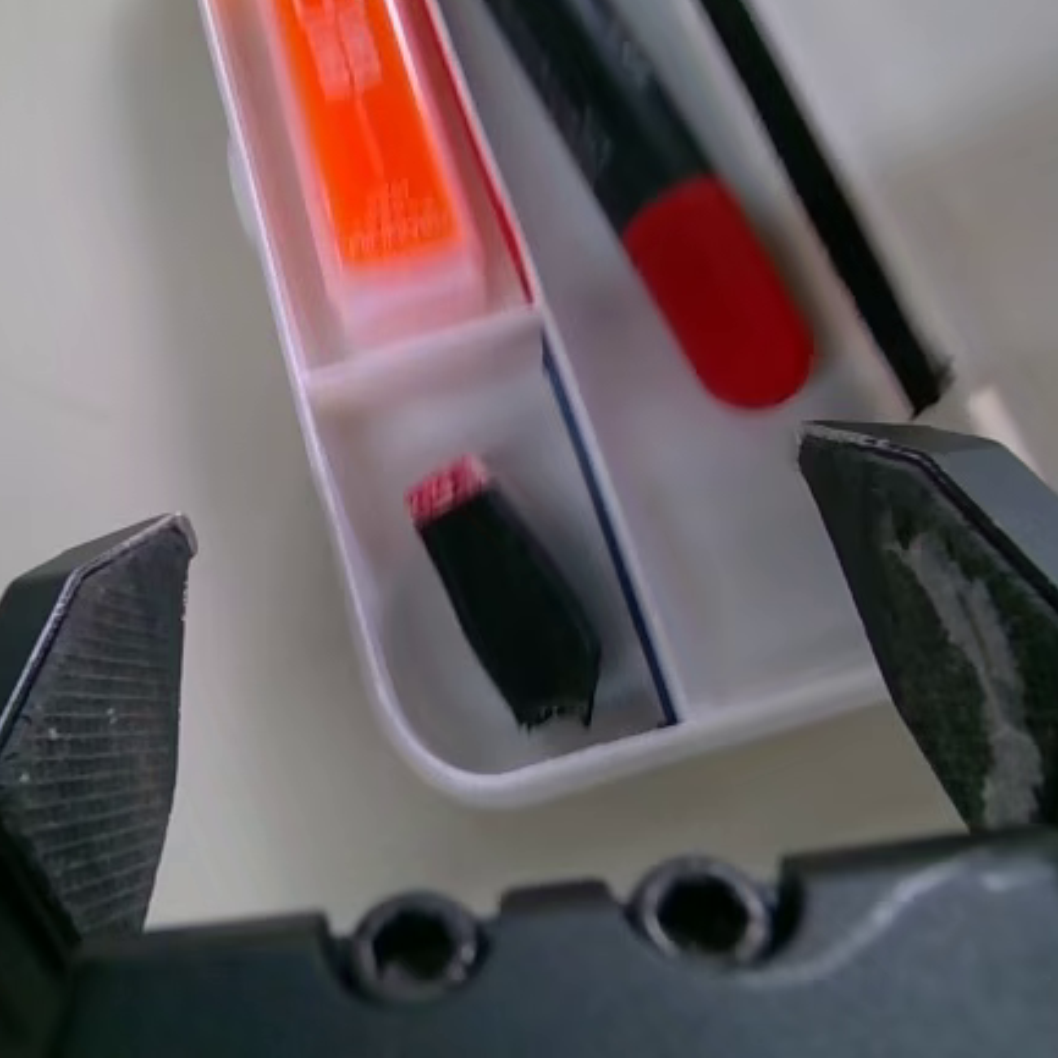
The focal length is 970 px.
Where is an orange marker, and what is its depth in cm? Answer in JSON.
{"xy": [382, 189], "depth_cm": 14.6}
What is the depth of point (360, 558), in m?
0.149
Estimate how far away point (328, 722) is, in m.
0.140
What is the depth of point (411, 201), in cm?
14.5
